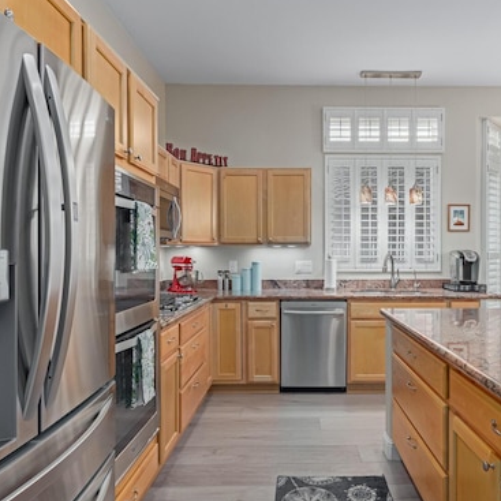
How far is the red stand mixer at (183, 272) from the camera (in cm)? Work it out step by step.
Edge pixels: (181, 255), (181, 293)
Physical span ≈ 37.9 cm
Apparent span = 293 − 255 = 38 px
Focal length ≈ 420 px
Depth = focal length × physical span ÷ apparent span = 420 × 37.9 ÷ 38 = 418.9 cm
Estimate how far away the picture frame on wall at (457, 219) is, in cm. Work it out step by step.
Edge pixels: (458, 203), (458, 232)
Physical span ≈ 31.4 cm
Apparent span = 232 − 203 = 29 px
Depth = focal length × physical span ÷ apparent span = 420 × 31.4 ÷ 29 = 454.8 cm
